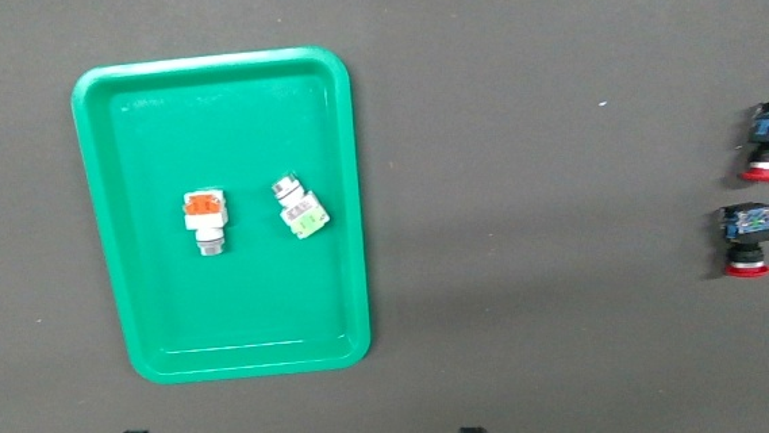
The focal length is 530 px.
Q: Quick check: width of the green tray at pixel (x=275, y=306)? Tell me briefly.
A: My estimate is 263 mm.
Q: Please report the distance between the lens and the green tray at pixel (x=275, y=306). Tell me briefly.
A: 582 mm from the camera.
